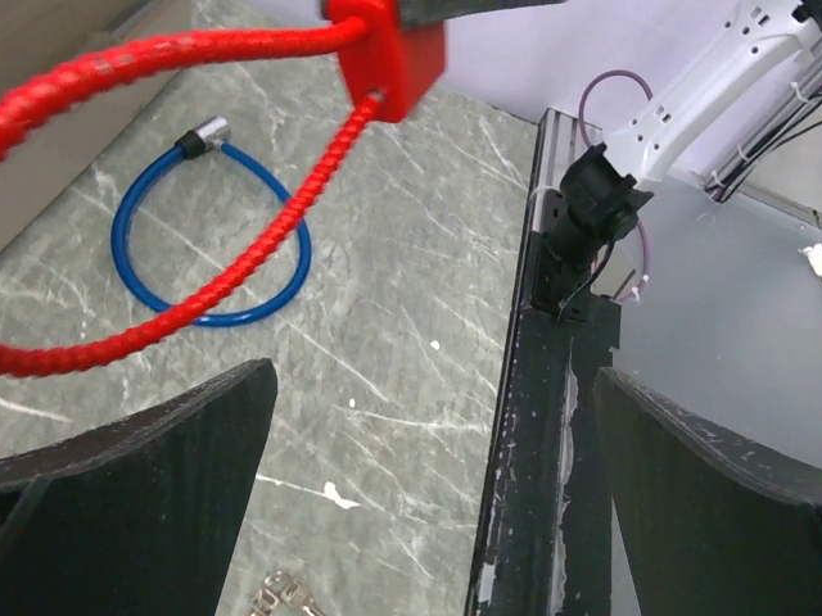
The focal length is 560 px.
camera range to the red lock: 0.141 m.
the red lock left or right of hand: Left.
